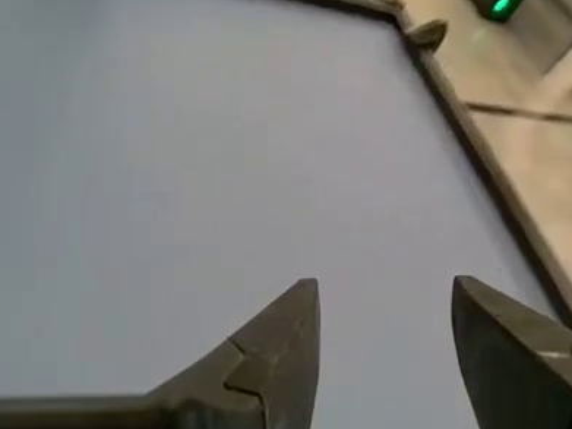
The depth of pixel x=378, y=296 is 33.6 cm.
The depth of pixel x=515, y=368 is 7.0 cm.
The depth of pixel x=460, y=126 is 49.7 cm.
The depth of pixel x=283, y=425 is 7.3 cm.
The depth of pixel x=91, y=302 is 27.1 cm.
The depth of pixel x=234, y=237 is 32.7 cm.
